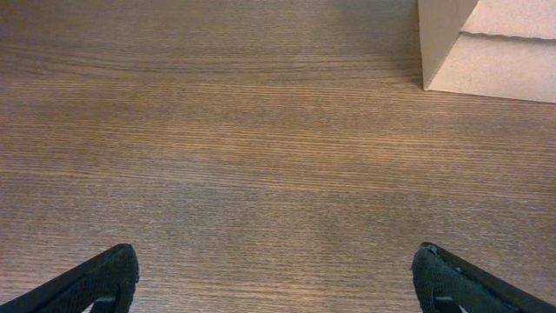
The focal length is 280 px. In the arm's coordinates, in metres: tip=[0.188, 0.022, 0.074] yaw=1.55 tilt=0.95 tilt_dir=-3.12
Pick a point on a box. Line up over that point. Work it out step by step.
Box: at (489, 37)
Spot straight below the gripper: (284, 280)
Gap right in the image ≈ 0.135 m
Gap up in the image ≈ 0.141 m
Image right, in the arm's axes = (cos(yaw), sin(yaw)) = (cos(1.55), sin(1.55)) = (0.021, 1.000)
Image up, in the arm's axes = (-sin(yaw), cos(yaw)) = (-1.000, 0.021)
Move = gap right × image right + gap up × image up = 0.135 × (0.021, 1.000) + 0.141 × (-1.000, 0.021) = (-0.138, 0.138) m
Target = tip + move = (0.188, 0.022) + (-0.138, 0.138) = (0.050, 0.160) m
Length of the move = √((-0.138)² + 0.138²) = 0.195 m
Lined up before moving (within 0.02 m)? 0.195 ≥ 0.02, so no
